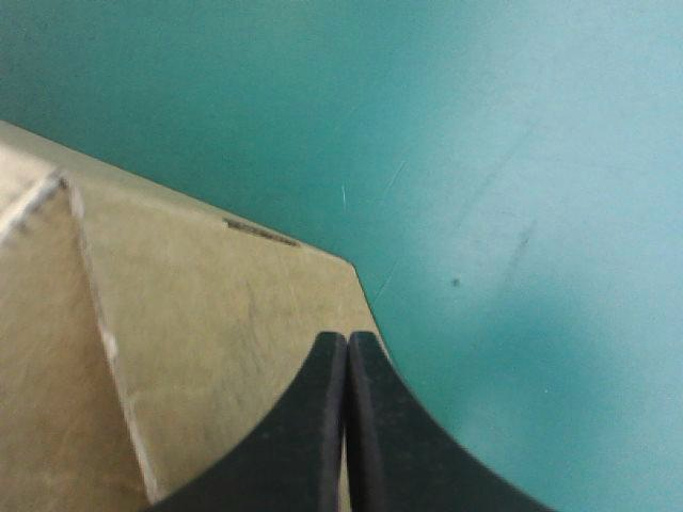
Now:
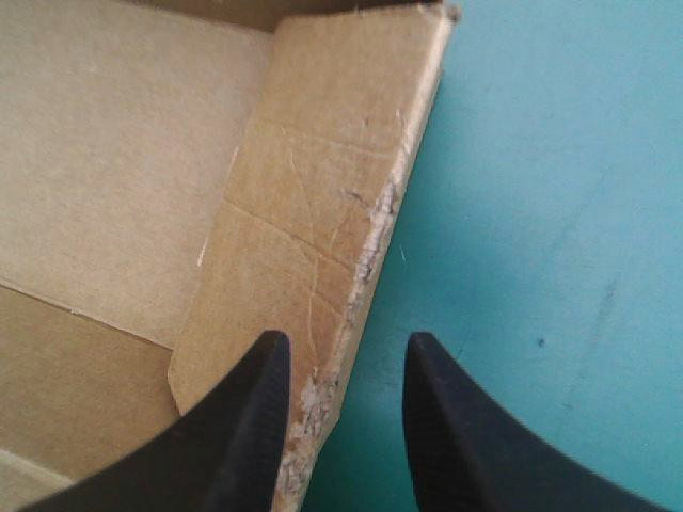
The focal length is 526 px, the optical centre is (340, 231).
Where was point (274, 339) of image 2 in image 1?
on the gripper
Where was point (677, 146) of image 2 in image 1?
[601, 102]
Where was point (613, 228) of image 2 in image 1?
[533, 177]
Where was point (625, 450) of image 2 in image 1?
[527, 399]
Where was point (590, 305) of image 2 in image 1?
[505, 250]
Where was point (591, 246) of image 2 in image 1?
[511, 193]
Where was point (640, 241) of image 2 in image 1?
[558, 191]
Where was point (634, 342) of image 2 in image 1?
[544, 289]
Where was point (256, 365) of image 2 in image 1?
on the gripper
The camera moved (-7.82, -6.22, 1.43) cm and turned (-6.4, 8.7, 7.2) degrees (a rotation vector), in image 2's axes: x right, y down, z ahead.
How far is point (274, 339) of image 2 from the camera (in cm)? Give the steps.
Same point in image 1: it moves with the camera, so can't triangulate
Depth by eye ≈ 11.1 cm
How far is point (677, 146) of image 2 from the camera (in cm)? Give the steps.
Same point in image 1: (601, 102)
Lens distortion: small
Corrected for the turn = (601, 102) rotated by (6.4, -8.7, -7.2) degrees = (494, 21)
Shift in x = 494 − 677 = -183 px
Pixels from centre = 494 − 340 = 154 px
Depth = (focal length × move right − pixels from centre × move ahead) / shift = (526 × (-7.82) − 154 × 1.43) / (-183) = (-4113.32 − 220.22) / (-183) = -4333.54 / (-183) = 23.7 cm
